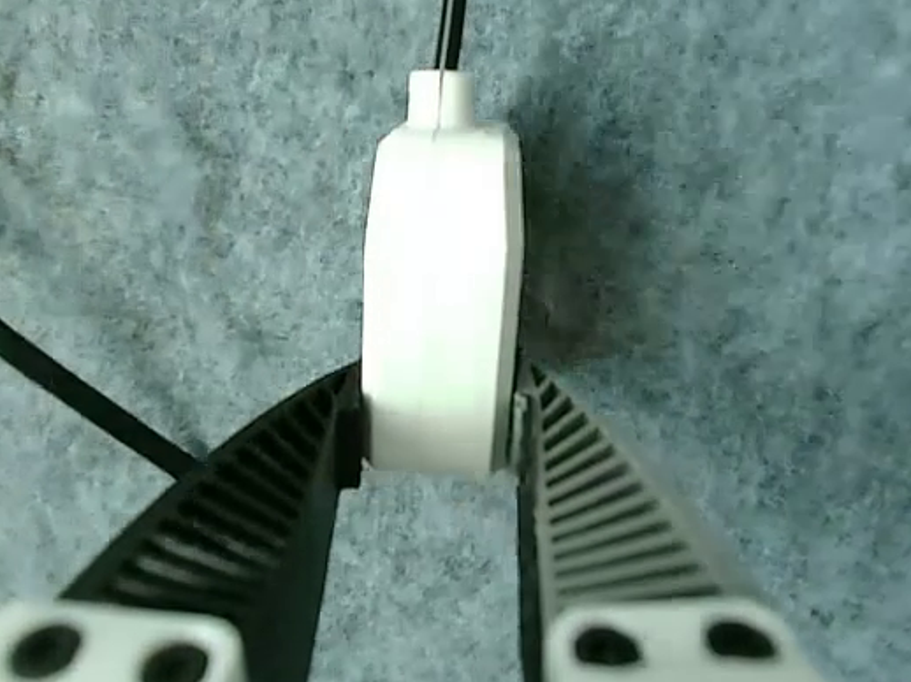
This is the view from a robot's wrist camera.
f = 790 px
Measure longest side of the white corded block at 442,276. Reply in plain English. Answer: Roughly 61 mm.
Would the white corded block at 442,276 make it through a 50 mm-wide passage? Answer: yes
